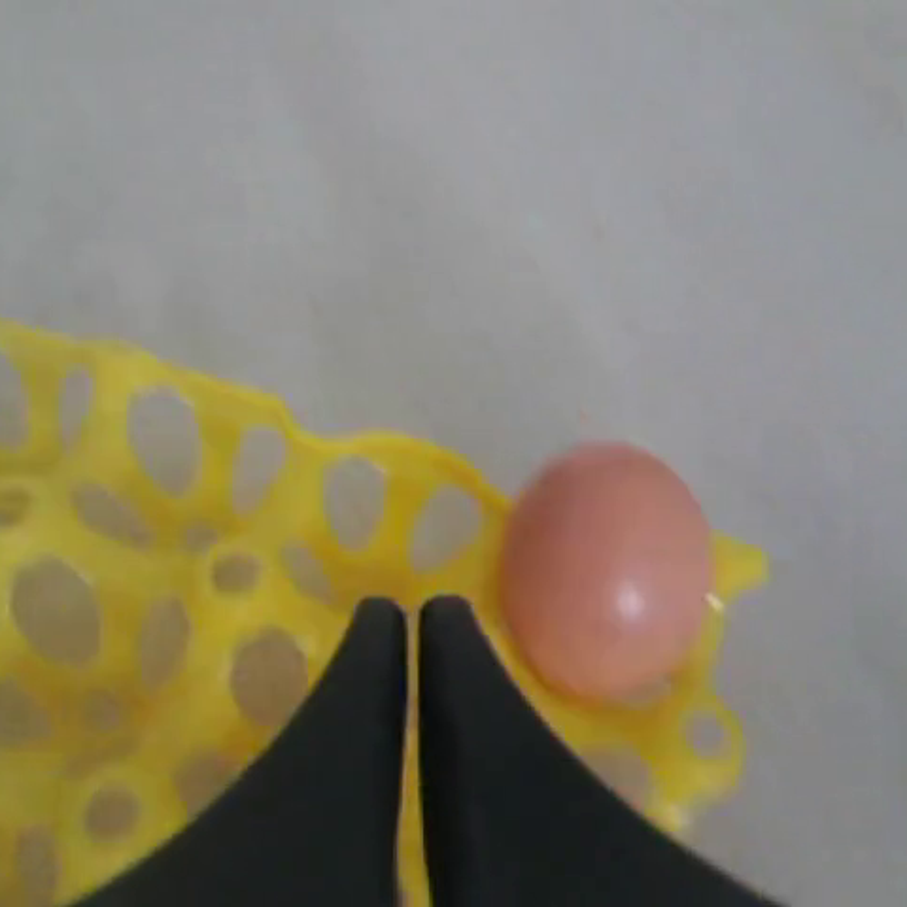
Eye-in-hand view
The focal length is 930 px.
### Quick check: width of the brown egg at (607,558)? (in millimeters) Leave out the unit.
43

